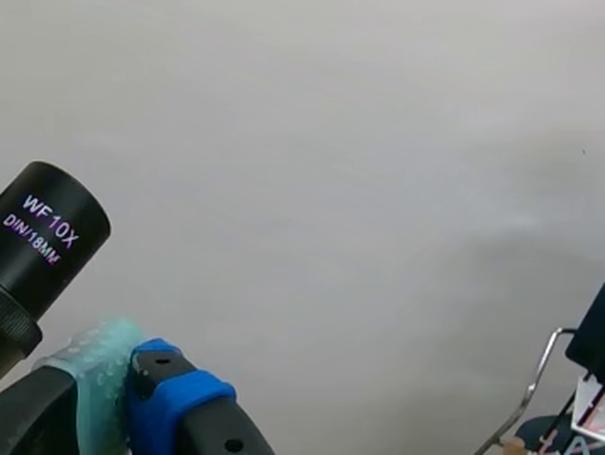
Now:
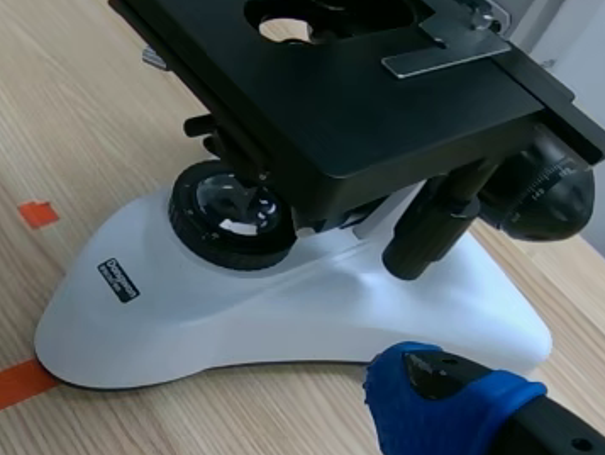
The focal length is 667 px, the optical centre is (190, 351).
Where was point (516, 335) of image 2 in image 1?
out of view
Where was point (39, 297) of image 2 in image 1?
out of view
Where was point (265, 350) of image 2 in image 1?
out of view
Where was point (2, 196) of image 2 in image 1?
out of view
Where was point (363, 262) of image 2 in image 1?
out of view
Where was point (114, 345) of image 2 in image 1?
out of view
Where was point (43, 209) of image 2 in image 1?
out of view
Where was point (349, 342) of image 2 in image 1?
out of view
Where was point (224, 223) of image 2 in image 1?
out of view
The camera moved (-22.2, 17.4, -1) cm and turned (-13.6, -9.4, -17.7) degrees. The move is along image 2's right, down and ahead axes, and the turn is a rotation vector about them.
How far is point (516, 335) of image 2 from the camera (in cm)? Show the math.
In image 1: out of view, so can't triangulate
Estimated depth ≈ 37.6 cm
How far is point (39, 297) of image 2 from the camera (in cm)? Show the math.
In image 1: out of view, so can't triangulate
Estimated depth ≈ 36.3 cm
